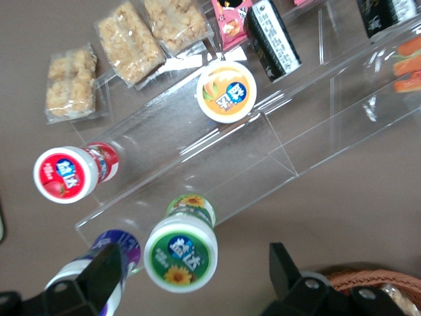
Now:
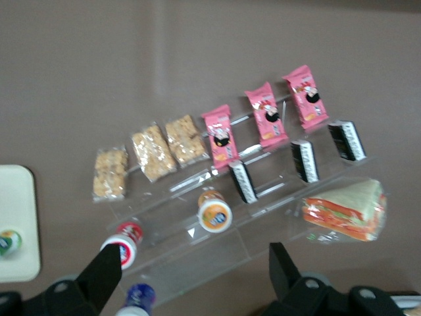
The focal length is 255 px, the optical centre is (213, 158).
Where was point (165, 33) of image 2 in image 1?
out of view
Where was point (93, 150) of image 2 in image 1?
[47, 57]
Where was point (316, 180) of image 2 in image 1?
[411, 14]
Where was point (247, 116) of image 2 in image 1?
out of view
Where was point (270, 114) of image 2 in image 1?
out of view
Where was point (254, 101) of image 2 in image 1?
out of view
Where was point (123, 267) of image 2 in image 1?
[77, 199]
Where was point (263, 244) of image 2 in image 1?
[311, 176]
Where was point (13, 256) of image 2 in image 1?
out of view
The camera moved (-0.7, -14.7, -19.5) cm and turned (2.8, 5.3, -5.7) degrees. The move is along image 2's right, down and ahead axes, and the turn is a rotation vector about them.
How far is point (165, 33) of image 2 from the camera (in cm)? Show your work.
In image 1: out of view, so can't triangulate
Depth ~ 55.3 cm
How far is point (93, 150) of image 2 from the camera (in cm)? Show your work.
In image 1: (47, 57)
Lens distortion: small
Without the rotation = (47, 57) rotated by (-2.8, -5.3, 5.7) degrees = (26, 47)
Parallax in y = 47 - 150 = -103 px
Pixels from centre = 47 - 158 = -111 px
Depth = (focal length * move down - pixels from centre * move ahead) / parallax = (255 * (-14.7) - (-111) * (-19.5)) / (-103) = (-3748.5 - 2164.5) / (-103) = -5913 / (-103) = 57.4 cm
